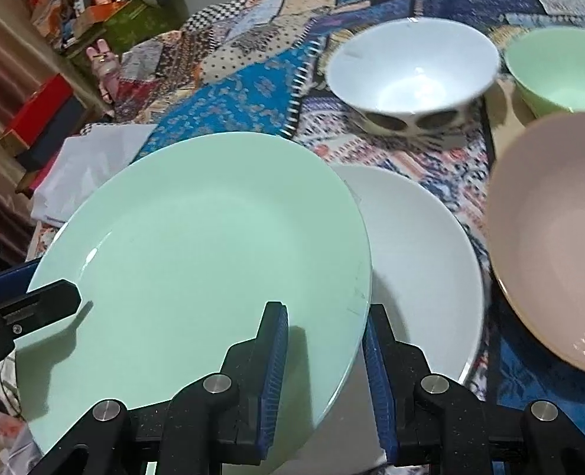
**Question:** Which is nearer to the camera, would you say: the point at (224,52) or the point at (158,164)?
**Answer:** the point at (158,164)

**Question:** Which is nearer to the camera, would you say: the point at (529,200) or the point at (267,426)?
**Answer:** the point at (267,426)

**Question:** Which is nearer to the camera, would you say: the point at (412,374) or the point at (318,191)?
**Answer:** the point at (412,374)

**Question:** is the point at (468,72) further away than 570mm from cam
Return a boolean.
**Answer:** false

